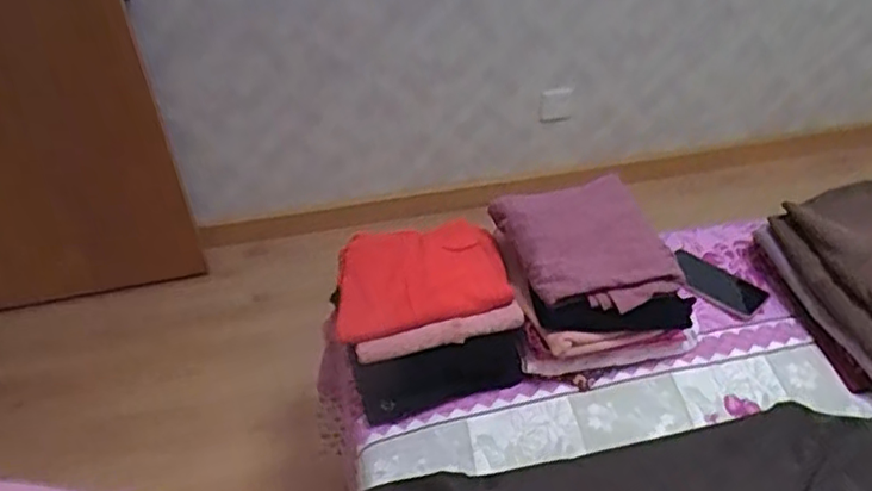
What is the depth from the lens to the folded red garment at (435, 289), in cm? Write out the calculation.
Opposite edges: (337, 298), (502, 258)
Real size across the line of sight ≈ 24.6 cm
Apparent size = √((502 - 337)² + (298 - 258)²) = 170 px
Focal length ≈ 740 px
Distance = focal length × real size / apparent size = 740 × 24.6 / 170 = 107.1 cm
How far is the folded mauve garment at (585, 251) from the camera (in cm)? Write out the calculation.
Opposite edges: (489, 204), (683, 281)
Real size across the line of sight ≈ 29.1 cm
Apparent size = √((683 - 489)² + (281 - 204)²) = 209 px
Distance = focal length × real size / apparent size = 740 × 29.1 / 209 = 103.0 cm
